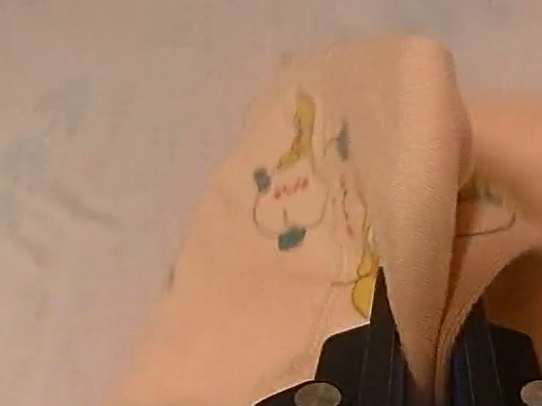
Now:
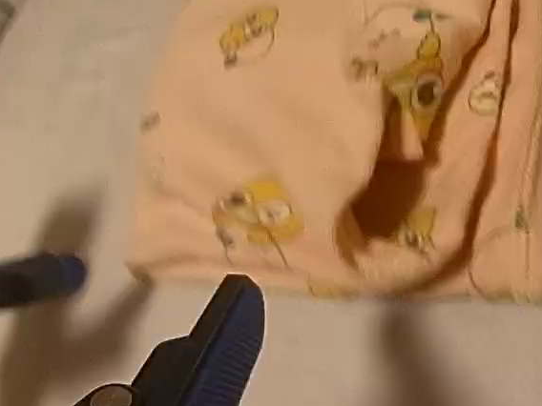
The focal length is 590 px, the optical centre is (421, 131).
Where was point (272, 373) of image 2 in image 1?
out of view
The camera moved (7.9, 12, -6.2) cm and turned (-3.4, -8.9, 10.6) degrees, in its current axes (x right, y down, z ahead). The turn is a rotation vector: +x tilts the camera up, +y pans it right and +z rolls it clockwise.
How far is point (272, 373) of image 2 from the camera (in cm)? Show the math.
In image 1: out of view, so can't triangulate
Estimated depth ≈ 15.8 cm
